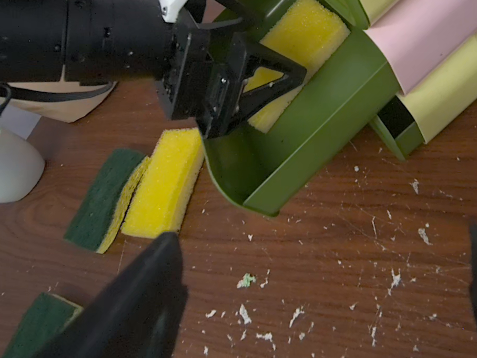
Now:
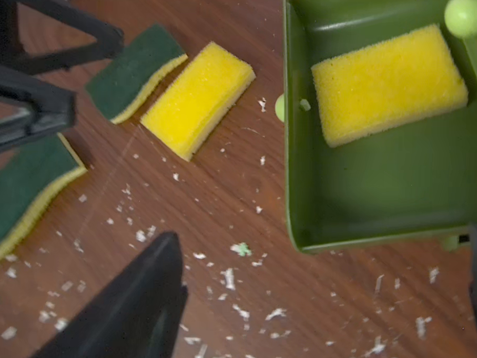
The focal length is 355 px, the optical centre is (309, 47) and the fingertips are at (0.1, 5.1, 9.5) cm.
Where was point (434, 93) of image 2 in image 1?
[324, 38]
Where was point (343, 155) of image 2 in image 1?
[275, 131]
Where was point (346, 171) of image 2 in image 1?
[282, 142]
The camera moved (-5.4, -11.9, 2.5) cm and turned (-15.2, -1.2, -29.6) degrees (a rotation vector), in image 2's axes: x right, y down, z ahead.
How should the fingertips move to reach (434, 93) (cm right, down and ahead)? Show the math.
Same point in image 1: (324, 38)
Lens distortion: small
Corrected for the turn = (324, 38) rotated by (15.2, 1.2, 29.6) degrees = (359, -44)
Parallax in y = -44 - 93 = -137 px
Pixels from centre = -44 - 47 = -91 px
Depth = (focal length * move down - pixels from centre * move ahead) / parallax = (355 * (-11.9) - (-91) * 2.5) / (-137) = (-4224.5 - (-227.5)) / (-137) = -3997 / (-137) = 29.2 cm
Right of the camera: about 10.2 cm
Down from the camera: about 3.6 cm
From the fingertips = (right, down, depth) - fingertips = (10.2, 3.6, 29.2) - (0.1, 5.1, 9.5) = (10.1, -1.5, 19.7) cm
Between the fingers? no
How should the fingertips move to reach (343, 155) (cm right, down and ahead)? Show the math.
Same point in image 1: (275, 131)
Lens distortion: small
Corrected for the turn = (275, 131) rotated by (15.2, 1.2, 29.6) degrees = (270, 14)
Parallax in y = 14 - 155 = -141 px
Pixels from centre = 14 - 47 = -33 px
Depth = (focal length * move down - pixels from centre * move ahead) / parallax = (355 * (-11.9) - (-33) * 2.5) / (-141) = (-4224.5 - (-82.5)) / (-141) = -4142 / (-141) = 29.4 cm
Right of the camera: about 2.8 cm
Down from the camera: about 8.4 cm
From the fingertips = (right, down, depth) - fingertips = (2.8, 8.4, 29.4) - (0.1, 5.1, 9.5) = (2.7, 3.3, 19.9) cm
Between the fingers? no
